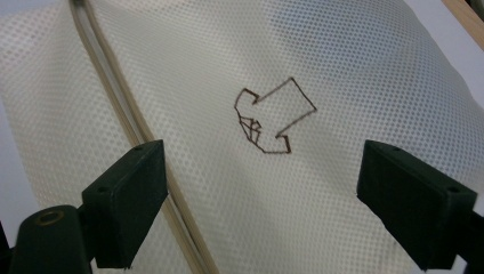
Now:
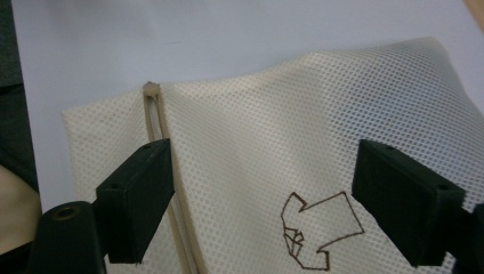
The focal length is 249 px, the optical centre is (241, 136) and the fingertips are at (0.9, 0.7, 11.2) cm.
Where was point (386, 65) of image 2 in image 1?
out of view
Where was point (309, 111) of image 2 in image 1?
[247, 12]
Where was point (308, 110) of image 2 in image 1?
[246, 11]
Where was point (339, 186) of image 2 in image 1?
[286, 73]
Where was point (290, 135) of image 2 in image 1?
[232, 37]
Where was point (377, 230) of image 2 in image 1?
[327, 105]
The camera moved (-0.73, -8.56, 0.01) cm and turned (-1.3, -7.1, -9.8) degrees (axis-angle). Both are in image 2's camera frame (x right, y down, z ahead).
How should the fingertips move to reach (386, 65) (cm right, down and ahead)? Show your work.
Same point in image 1: out of view, so can't triangulate
Depth ≈ 21.2 cm
Right of the camera = (x - centre x) · depth / focal length = (386 - 241) · 21.2 / 249 = 12.3 cm
Down from the camera = (y - centre y) · depth / focal length = (65 - 136) · 21.2 / 249 = -6.0 cm
From the fingertips = (right, down, depth) - fingertips = (12.3, -6.0, 21.2) - (0.9, 0.7, 11.2) = (11.4, -6.7, 10.0) cm
Between the fingers? no
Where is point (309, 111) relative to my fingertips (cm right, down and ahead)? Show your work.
Same point in image 1: (247, 12)
Lens distortion: small
Corrected for the turn = (247, 12) rotated by (1.3, 7.1, 9.8) degrees = (300, 8)
Shift in y = 8 - 111 = -103 px
Pixels from centre = 8 - 136 = -128 px
Depth = (focal length · move down - pixels from centre · move ahead) / shift = (249 · (-8.56) - (-128) · 0.01) / (-103) = (-2131.44 - (-1.28)) / (-103) = -2130.16 / (-103) = 20.7 cm
Right of the camera = (x - centre x) · depth / focal length = (309 - 241) · 20.7 / 249 = 5.7 cm
Down from the camera = (y - centre y) · depth / focal length = (111 - 136) · 20.7 / 249 = -2.1 cm
From the fingertips = (right, down, depth) - fingertips = (5.7, -2.1, 20.7) - (0.9, 0.7, 11.2) = (4.8, -2.8, 9.5) cm
Between the fingers? no
